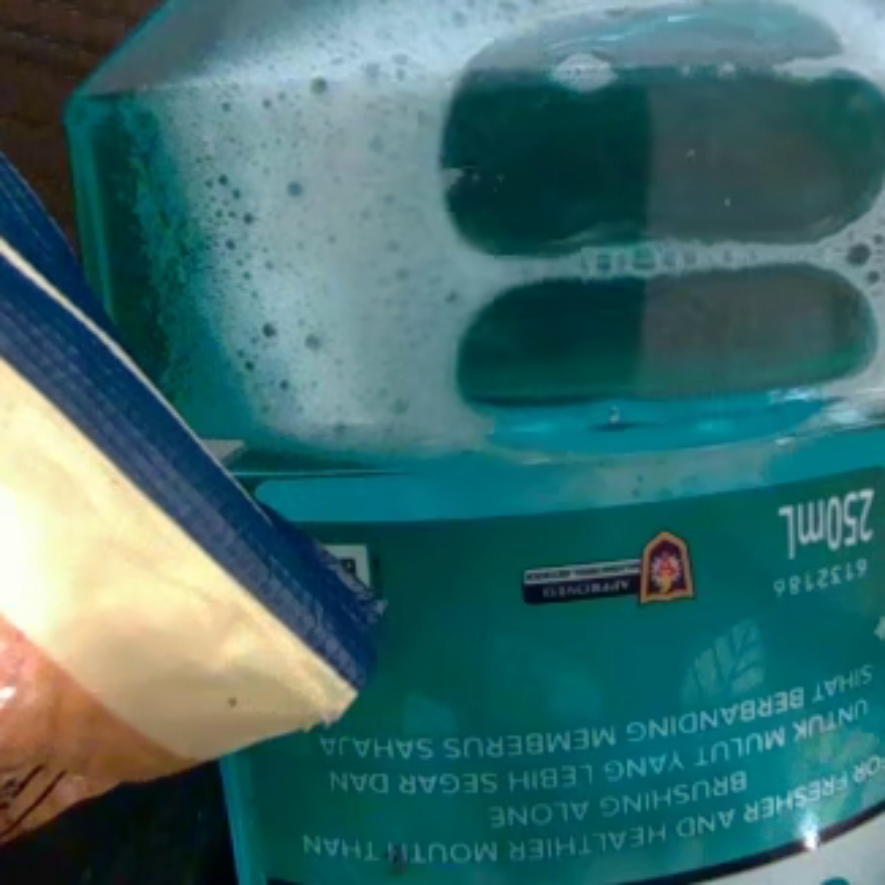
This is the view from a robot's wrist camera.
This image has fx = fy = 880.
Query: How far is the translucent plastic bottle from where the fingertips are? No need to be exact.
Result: 59 millimetres.
